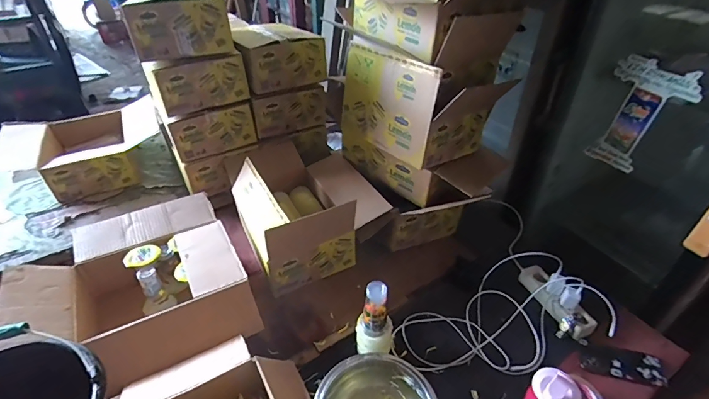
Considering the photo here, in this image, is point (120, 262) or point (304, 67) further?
point (304, 67)

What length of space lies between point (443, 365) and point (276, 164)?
75.7 cm

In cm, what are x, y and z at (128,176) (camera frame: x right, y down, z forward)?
(-73.6, -7.5, 123.8)

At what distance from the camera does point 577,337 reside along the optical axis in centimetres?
88.4

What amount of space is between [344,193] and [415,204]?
0.21m

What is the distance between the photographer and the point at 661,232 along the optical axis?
1104mm

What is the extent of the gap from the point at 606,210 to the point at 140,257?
1.31 m

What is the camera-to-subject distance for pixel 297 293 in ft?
3.21

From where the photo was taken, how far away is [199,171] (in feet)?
3.80

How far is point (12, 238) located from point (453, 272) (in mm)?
1236

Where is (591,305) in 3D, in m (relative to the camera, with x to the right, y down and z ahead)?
(0.548, 0.245, 0.881)

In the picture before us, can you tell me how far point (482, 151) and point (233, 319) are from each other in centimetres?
77.6

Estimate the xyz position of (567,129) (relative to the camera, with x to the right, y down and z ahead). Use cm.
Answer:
(59.1, -19.3, 106.0)

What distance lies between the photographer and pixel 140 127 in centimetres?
134.0

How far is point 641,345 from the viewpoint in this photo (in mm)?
867

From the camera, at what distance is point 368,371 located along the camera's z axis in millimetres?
776

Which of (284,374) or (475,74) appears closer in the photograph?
(284,374)

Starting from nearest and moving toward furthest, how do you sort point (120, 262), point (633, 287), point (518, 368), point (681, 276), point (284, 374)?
point (284, 374), point (518, 368), point (120, 262), point (681, 276), point (633, 287)

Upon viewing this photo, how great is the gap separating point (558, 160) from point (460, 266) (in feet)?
1.50

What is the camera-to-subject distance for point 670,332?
45.33 inches

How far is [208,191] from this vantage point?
3.903 feet

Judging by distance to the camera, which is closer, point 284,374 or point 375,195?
point 284,374

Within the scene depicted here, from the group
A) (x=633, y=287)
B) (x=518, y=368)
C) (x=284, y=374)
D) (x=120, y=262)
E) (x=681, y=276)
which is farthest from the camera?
(x=633, y=287)
